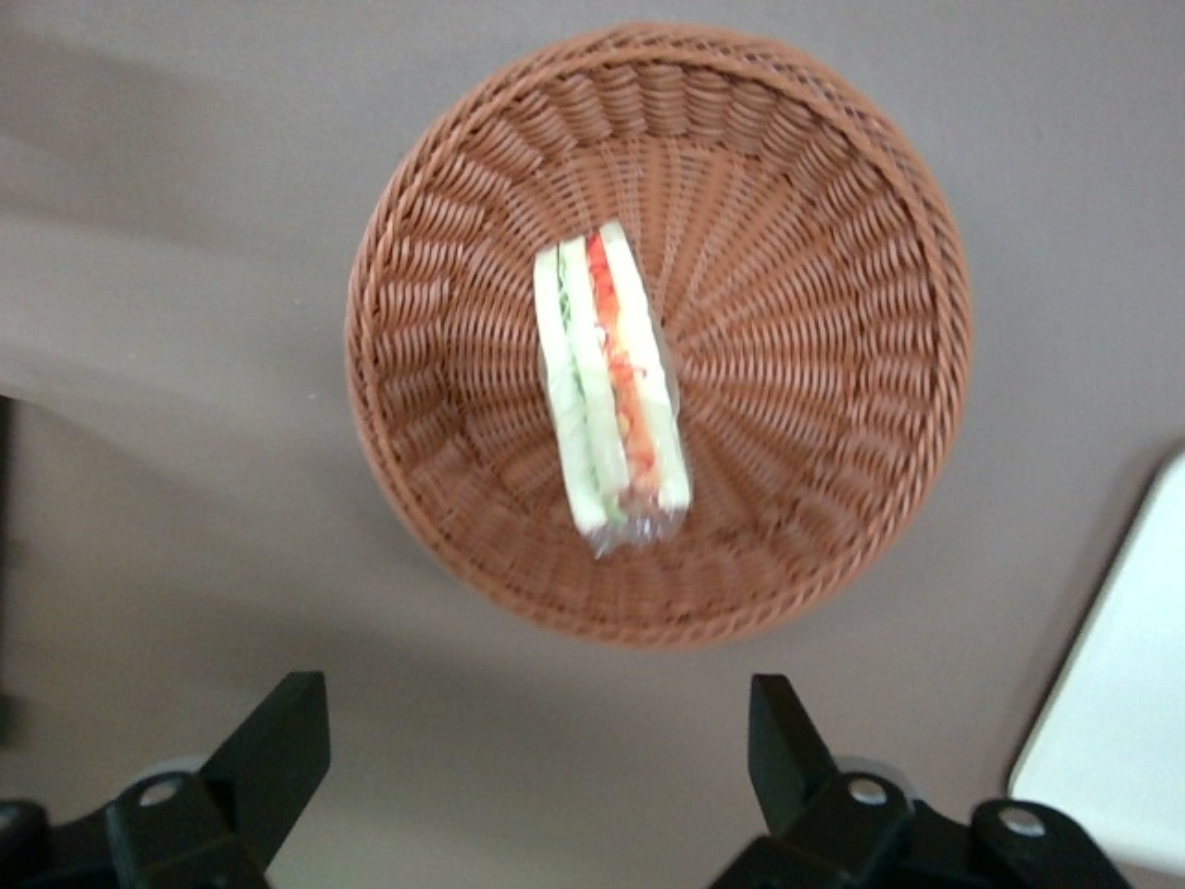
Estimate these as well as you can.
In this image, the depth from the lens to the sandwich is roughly 29.7 centimetres.
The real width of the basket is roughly 28.8 centimetres.
